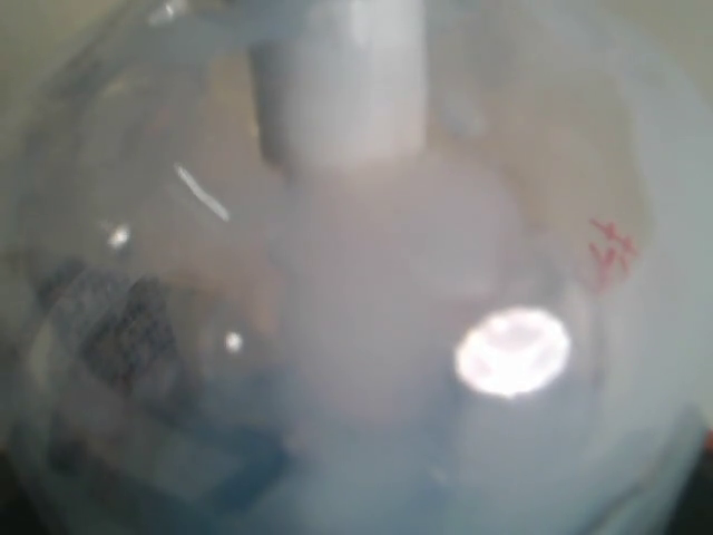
Determine the distance from the spot at pixel <709, 79> to the spot at pixel <682, 263>. Give it in metres. Answer: 0.123 m
For this image, determine the depth of the spot at pixel <36, 39>. Give it in metres. Answer: 0.371 m
For this image, determine the depth of the spot at pixel <709, 79>. Give it in metres. Answer: 0.341 m
Give me the range from the camera to the spot at pixel <682, 263>. Give it in metres. Answer: 0.307 m
What's the camera's distance to the spot at pixel <660, 264> (metres)? Answer: 0.314 m
